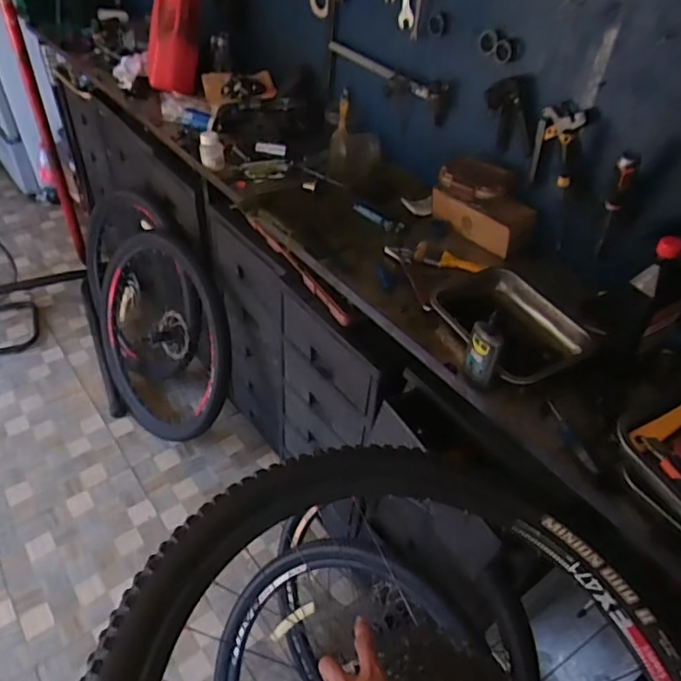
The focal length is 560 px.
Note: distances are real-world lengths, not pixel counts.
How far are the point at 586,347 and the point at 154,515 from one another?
1.261 metres

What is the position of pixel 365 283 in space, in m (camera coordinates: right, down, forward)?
(0.047, -0.107, 1.046)

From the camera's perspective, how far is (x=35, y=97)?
1810mm

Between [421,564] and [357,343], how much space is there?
19.49 inches

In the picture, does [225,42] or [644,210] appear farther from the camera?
[225,42]

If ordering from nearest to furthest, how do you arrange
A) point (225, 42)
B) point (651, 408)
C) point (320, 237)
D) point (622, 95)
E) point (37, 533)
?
1. point (651, 408)
2. point (622, 95)
3. point (320, 237)
4. point (37, 533)
5. point (225, 42)

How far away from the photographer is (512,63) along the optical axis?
102.9 centimetres

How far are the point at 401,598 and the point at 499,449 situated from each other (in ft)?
1.562

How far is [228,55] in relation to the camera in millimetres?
1781

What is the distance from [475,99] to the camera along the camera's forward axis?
43.97 inches

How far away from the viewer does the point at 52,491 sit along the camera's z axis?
1.647 m

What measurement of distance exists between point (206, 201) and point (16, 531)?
1056 mm

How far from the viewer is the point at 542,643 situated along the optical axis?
129.9 cm

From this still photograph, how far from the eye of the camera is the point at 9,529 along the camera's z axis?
1560 mm

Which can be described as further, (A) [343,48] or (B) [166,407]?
(B) [166,407]

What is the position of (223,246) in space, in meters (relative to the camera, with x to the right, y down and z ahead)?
(-0.312, -0.249, 1.485)

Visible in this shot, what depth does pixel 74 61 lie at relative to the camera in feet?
6.128

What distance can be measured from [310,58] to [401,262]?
2.420ft

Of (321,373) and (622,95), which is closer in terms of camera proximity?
(622,95)

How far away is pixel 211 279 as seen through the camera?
1.598 meters

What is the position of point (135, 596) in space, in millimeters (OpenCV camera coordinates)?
(-227, 284, 617)

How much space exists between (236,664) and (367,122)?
4.248 ft

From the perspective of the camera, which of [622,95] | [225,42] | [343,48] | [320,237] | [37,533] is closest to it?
[622,95]
